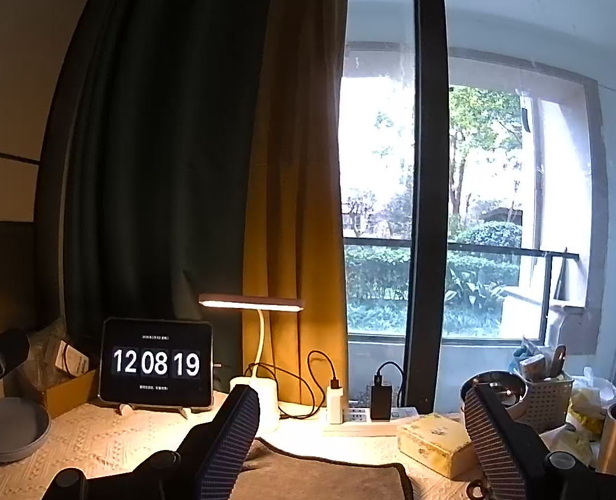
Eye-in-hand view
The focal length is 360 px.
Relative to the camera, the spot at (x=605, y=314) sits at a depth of 172.1 centimetres.
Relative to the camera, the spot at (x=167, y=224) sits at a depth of 71.1 centimetres.
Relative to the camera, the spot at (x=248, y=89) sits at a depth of 71.3 centimetres.
